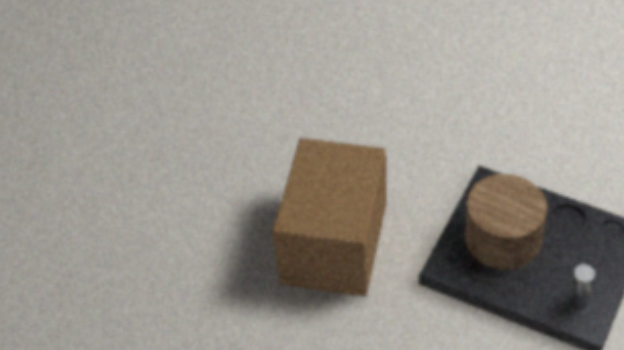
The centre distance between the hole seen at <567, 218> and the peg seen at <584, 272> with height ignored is 60 mm.
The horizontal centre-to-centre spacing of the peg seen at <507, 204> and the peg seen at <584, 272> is 62 mm.
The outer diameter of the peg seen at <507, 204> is 47 mm.
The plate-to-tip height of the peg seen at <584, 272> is 30 mm.
